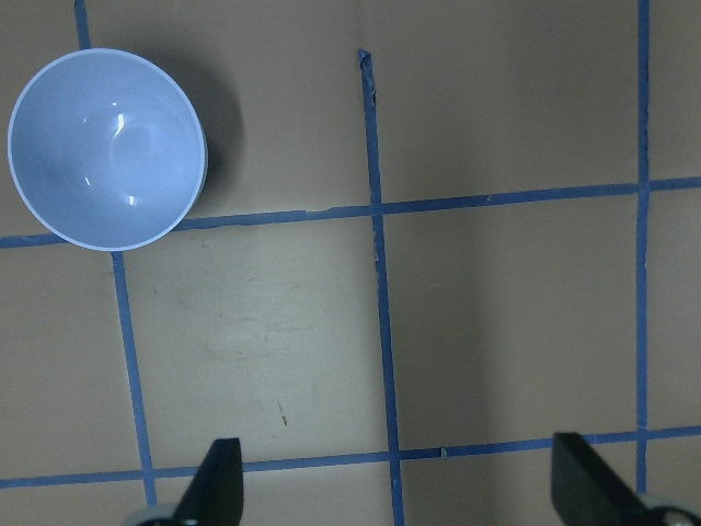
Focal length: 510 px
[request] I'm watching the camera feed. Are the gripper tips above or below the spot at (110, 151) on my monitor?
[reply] below
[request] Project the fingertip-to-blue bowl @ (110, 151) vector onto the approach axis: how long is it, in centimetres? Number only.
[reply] 29.6
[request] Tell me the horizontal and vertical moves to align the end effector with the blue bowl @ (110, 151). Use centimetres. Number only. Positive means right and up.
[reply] (-22.7, 12.3)
